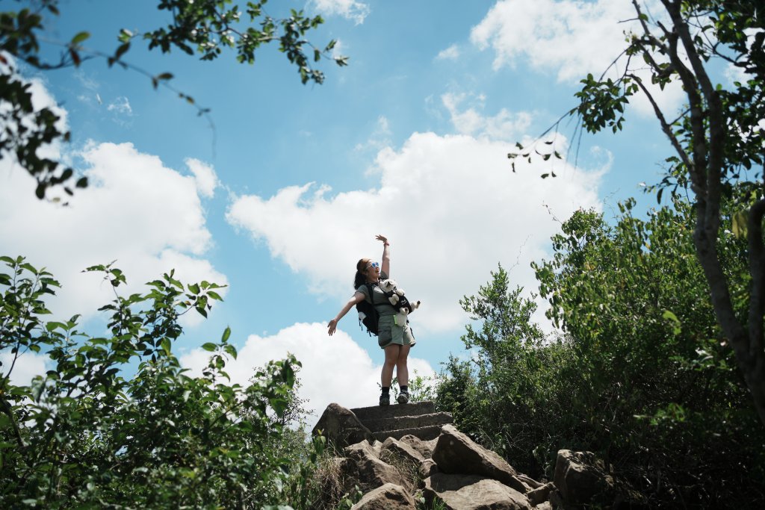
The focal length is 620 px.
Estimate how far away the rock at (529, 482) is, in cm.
805.5
